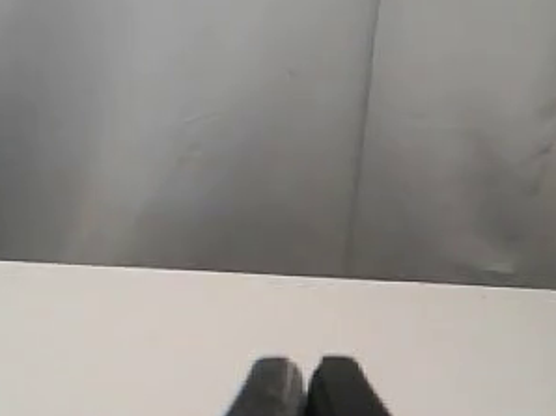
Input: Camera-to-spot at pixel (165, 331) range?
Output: about 51.7cm
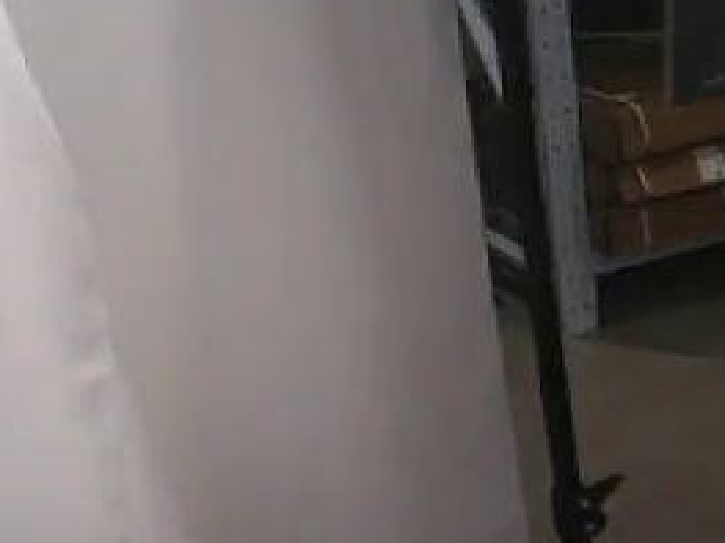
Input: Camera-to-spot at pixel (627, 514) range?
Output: about 263.4cm
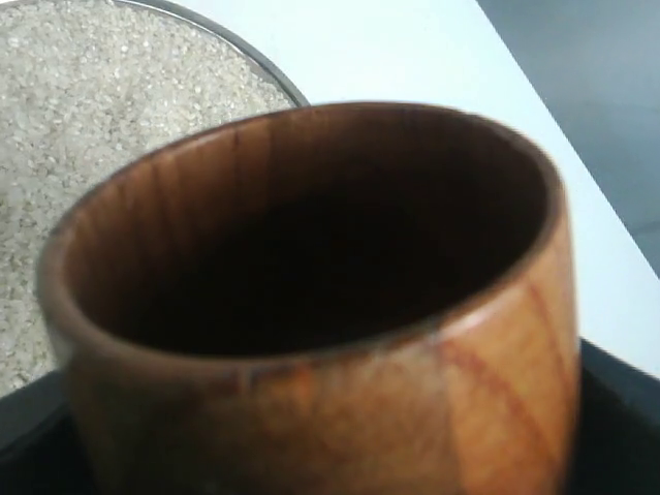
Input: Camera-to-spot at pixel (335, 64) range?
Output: about 35.1cm
